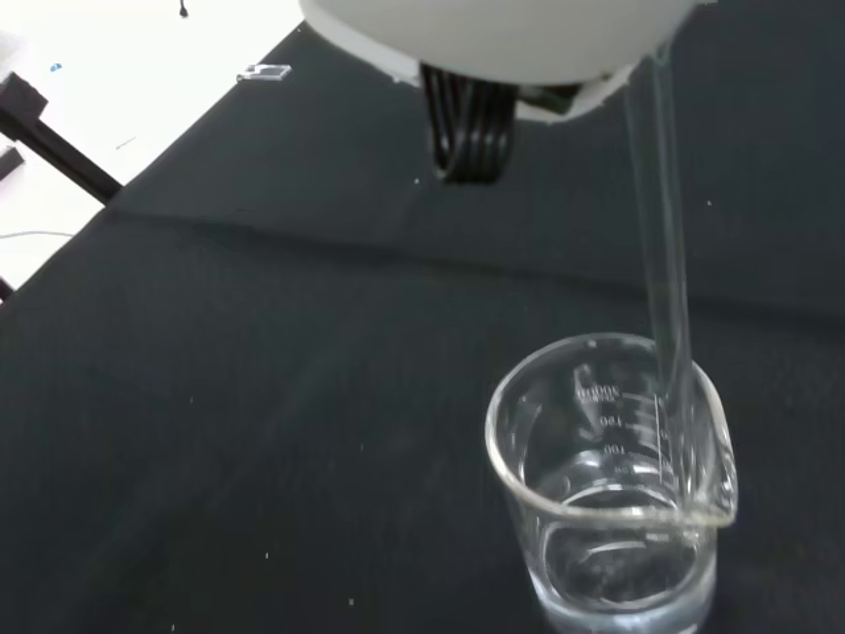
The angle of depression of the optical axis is 43 deg.
